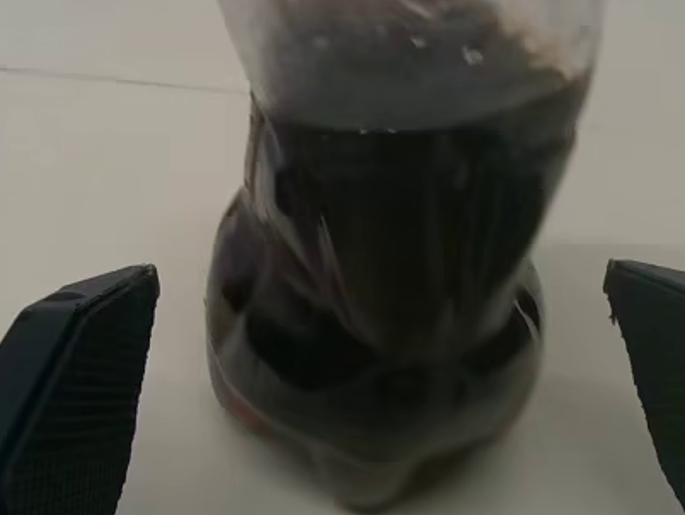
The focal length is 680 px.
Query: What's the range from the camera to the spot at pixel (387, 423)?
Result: 101 millimeters
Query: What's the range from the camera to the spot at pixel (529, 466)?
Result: 118 millimeters
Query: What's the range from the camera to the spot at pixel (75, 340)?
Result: 73 millimeters
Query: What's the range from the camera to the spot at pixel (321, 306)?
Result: 97 millimeters
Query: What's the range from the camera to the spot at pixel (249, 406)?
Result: 109 millimeters
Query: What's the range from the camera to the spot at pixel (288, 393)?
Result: 101 millimeters
